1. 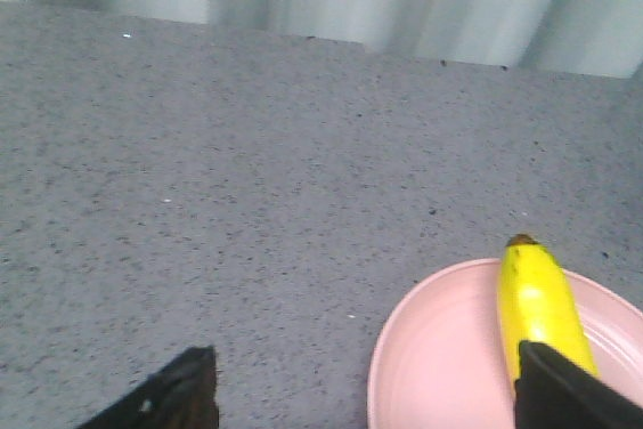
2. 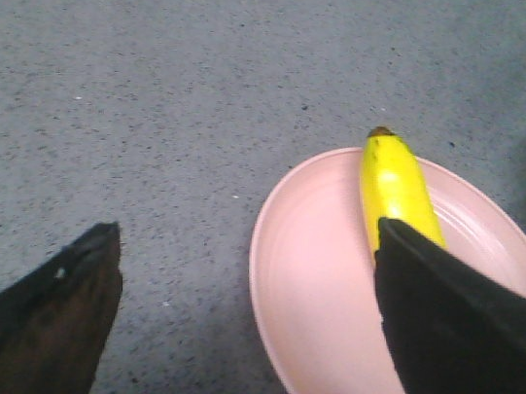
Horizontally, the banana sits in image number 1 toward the right.
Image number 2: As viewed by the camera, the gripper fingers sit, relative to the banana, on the left.
